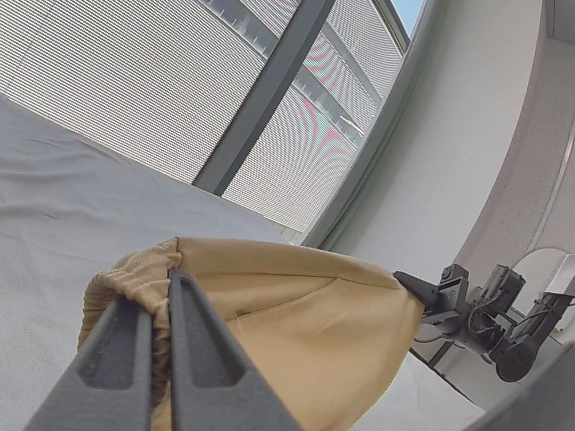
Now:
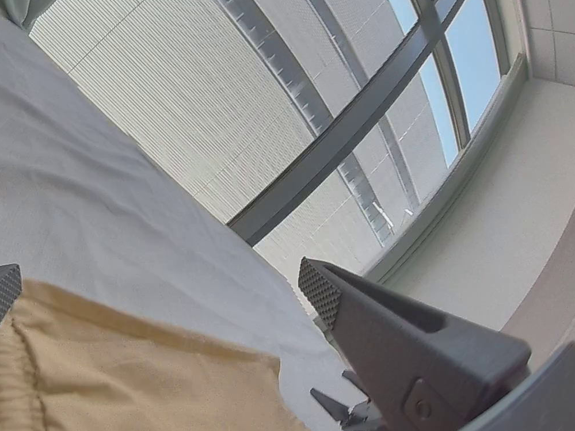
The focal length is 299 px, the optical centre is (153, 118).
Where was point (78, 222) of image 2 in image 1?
[22, 240]
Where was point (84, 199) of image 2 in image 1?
[26, 217]
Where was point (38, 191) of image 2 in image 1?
out of view
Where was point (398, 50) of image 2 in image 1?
out of view
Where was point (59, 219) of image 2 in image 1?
[4, 243]
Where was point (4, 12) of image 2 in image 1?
out of view
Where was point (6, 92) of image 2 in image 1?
out of view
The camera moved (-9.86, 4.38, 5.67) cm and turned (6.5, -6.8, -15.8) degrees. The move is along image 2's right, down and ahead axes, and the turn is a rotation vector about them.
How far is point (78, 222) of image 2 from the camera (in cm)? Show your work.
Match in image 1: (22, 240)
Lens distortion: too large to triangulate
Depth ≈ 33.1 cm
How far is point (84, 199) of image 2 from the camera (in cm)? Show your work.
Match in image 1: (26, 217)
Lens distortion: too large to triangulate
Depth ≈ 38.7 cm
